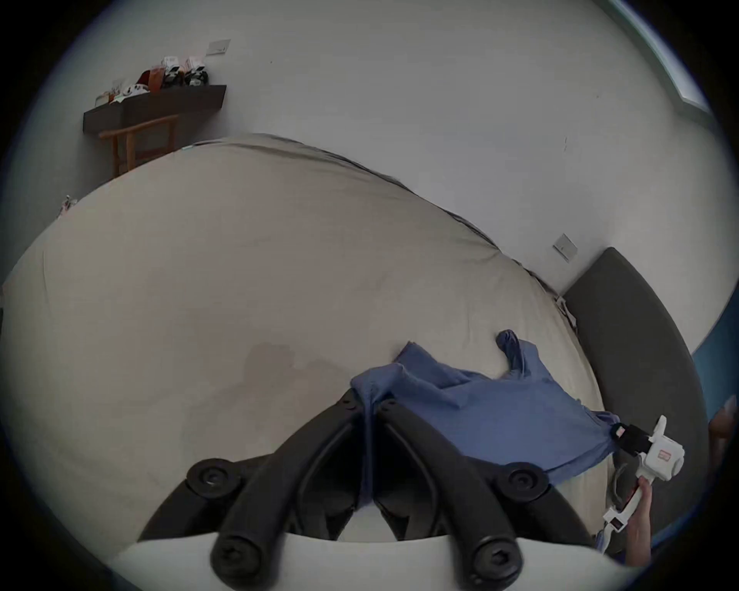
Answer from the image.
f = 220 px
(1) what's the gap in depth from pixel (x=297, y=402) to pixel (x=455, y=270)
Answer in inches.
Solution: about 13.7 inches
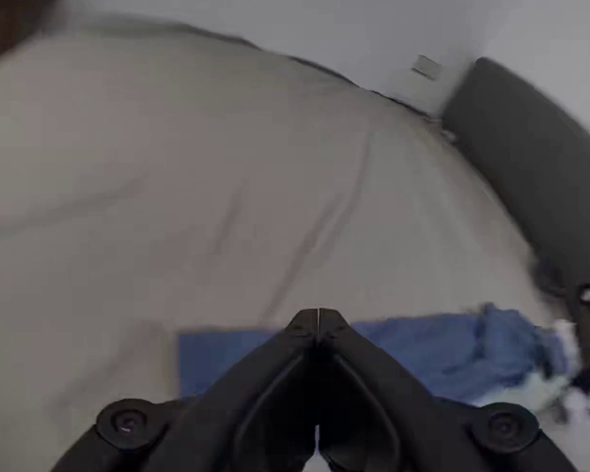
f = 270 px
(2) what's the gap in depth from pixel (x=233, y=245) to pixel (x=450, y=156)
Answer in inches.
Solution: about 26.1 inches
